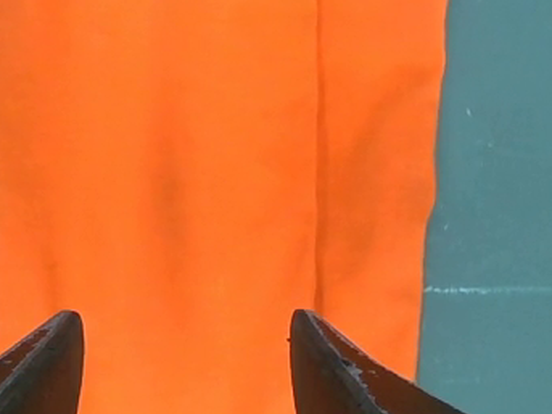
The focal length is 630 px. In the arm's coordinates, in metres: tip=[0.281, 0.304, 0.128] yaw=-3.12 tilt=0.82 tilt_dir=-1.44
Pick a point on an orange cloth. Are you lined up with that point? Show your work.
Orange cloth: at (210, 23)
Where the gripper would land if lowered vertically: (216, 273)
Offset right in the picture ≈ -0.003 m
Offset up in the picture ≈ 0.095 m
Picture right, in the arm's axes = (cos(yaw), sin(yaw)) = (cos(-3.12), sin(-3.12)) = (-1.000, -0.022)
Picture up, in the arm's axes = (-sin(yaw), cos(yaw)) = (0.022, -1.000)
Move = offset right × picture right + offset up × picture up = -0.003 × (-1.000, -0.022) + 0.095 × (0.022, -1.000) = (0.005, -0.095) m
New position = tip + move = (0.281, 0.304) + (0.005, -0.095) = (0.286, 0.209) m
Distance to move = √(0.005² + (-0.095)²) = 0.095 m
Lined up (within 0.02 m)? 0.095 ≥ 0.02, so no
